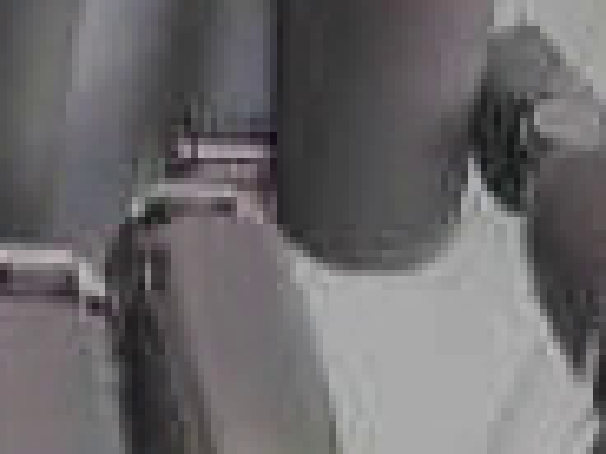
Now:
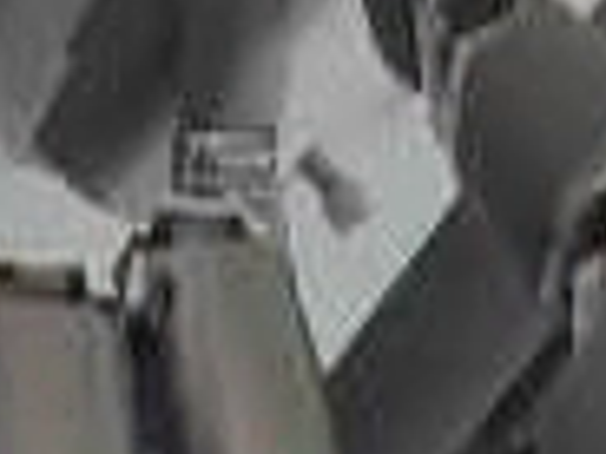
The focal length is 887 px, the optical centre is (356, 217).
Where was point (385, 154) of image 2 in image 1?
out of view
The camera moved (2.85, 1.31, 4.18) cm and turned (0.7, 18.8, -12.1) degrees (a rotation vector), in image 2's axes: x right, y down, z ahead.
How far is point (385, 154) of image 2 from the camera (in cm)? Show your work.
Match in image 1: out of view, so can't triangulate
Estimated depth ~ 27.9 cm
